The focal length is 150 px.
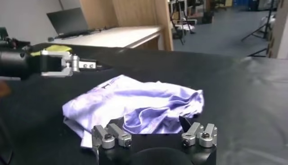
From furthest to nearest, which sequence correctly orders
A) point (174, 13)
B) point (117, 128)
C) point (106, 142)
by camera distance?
point (174, 13), point (117, 128), point (106, 142)

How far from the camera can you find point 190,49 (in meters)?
2.886

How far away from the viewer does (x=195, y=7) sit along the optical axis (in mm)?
5837

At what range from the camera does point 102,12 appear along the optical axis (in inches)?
73.70

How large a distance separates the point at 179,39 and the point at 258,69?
11.263 feet

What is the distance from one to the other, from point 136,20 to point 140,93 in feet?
4.939

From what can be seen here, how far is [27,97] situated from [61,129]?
0.918 ft

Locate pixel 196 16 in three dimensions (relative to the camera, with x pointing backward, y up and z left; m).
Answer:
(-5.066, 2.371, -1.781)

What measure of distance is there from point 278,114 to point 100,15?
2.082 metres

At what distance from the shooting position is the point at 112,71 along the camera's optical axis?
57.0 cm

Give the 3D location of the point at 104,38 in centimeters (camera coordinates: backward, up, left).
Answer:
(-121.2, 38.4, 32.9)

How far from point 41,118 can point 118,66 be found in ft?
1.046

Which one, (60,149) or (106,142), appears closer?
(106,142)

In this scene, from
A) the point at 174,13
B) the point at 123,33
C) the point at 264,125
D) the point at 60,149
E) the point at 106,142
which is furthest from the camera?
the point at 174,13

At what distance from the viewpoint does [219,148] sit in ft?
0.768

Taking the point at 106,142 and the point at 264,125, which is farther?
the point at 264,125

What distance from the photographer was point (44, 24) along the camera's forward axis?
299.8 centimetres

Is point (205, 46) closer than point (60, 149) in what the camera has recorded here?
No

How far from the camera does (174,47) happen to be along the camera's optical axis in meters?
3.184

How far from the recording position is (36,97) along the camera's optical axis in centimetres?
49.9

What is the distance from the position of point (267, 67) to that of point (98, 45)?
918 mm

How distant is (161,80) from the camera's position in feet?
1.481

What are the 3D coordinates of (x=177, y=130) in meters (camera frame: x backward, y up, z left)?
(-0.264, -0.081, -0.059)
